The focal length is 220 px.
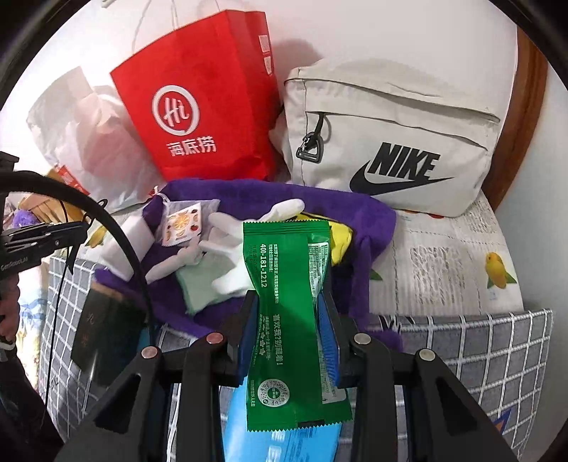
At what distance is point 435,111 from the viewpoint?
191 mm

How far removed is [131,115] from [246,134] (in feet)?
0.707

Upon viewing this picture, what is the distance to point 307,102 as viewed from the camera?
0.759 ft

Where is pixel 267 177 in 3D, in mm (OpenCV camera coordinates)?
(-32, -97, 321)

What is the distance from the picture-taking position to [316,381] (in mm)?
91

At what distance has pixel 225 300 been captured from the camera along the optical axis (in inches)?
9.17

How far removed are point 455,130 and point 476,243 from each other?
16.7 cm

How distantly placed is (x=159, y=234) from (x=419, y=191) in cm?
37.9

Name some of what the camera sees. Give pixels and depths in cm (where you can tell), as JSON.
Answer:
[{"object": "green snack packet", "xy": [284, 320], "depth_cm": 11.1}, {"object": "beige Nike bag", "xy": [391, 142], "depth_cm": 21.8}, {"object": "checked bedcover", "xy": [479, 348]}, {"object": "glove", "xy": [234, 238], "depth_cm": 22.2}]

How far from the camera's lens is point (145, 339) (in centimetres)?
21.5

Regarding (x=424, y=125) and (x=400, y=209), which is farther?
(x=400, y=209)

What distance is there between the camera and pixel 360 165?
0.792 ft

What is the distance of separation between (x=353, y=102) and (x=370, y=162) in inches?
2.99

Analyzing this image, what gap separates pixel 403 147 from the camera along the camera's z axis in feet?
0.710

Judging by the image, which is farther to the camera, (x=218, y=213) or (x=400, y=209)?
(x=400, y=209)

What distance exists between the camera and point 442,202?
0.821 feet

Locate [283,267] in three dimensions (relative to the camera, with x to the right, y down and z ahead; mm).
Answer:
(-3, 15, 127)
